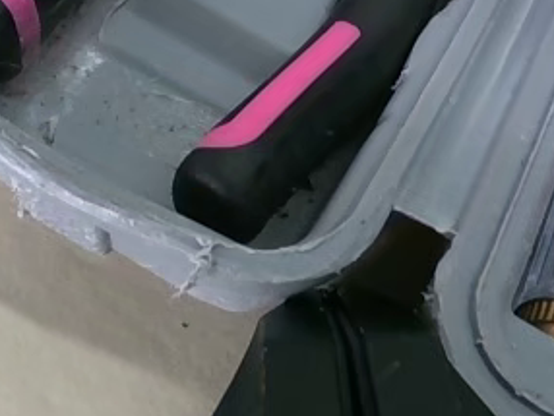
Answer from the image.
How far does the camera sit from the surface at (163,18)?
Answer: 11.1 centimeters
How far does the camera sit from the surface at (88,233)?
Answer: 8.9 centimeters
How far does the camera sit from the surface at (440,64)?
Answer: 10.6 centimeters
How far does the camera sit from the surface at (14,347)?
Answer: 9.3 centimeters
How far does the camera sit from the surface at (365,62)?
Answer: 10.1 centimeters
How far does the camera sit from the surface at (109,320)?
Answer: 9.7 centimeters
